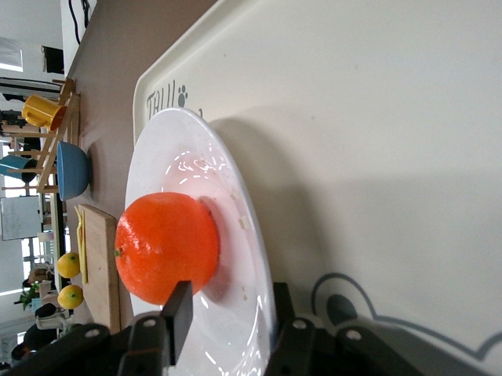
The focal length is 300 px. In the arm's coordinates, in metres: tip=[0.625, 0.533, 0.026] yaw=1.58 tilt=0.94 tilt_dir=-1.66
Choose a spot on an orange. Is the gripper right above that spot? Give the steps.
Orange: pixel (166, 236)
Where the gripper would land: (258, 292)
Offset right in the picture ≈ -0.039 m
Offset up in the picture ≈ 0.031 m
Picture right, in the arm's axes = (cos(yaw), sin(yaw)) = (cos(1.58), sin(1.58)) = (-0.009, 1.000)
Picture up, in the arm's axes = (-sin(yaw), cos(yaw)) = (-1.000, -0.009)
Move = offset right · picture right + offset up · picture up = -0.039 · (-0.009, 1.000) + 0.031 · (-1.000, -0.009) = (-0.031, -0.039) m
New position = tip + move = (0.625, 0.533) + (-0.031, -0.039) = (0.594, 0.494) m
Length of the move = √((-0.031)² + (-0.039)²) = 0.050 m
Lined up (within 0.02 m)? 0.050 ≥ 0.02, so no
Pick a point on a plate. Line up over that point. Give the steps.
Plate: pixel (180, 156)
Where the gripper would land: (258, 292)
Offset right in the picture ≈ -0.080 m
Offset up in the picture ≈ 0.083 m
Picture right, in the arm's axes = (cos(yaw), sin(yaw)) = (cos(1.58), sin(1.58)) = (-0.009, 1.000)
Picture up, in the arm's axes = (-sin(yaw), cos(yaw)) = (-1.000, -0.009)
Move = offset right · picture right + offset up · picture up = -0.080 · (-0.009, 1.000) + 0.083 · (-1.000, -0.009) = (-0.082, -0.081) m
New position = tip + move = (0.625, 0.533) + (-0.082, -0.081) = (0.543, 0.452) m
Length of the move = √((-0.082)² + (-0.081)²) = 0.115 m
Lined up to begin with (within 0.02 m)? 0.115 ≥ 0.02, so no
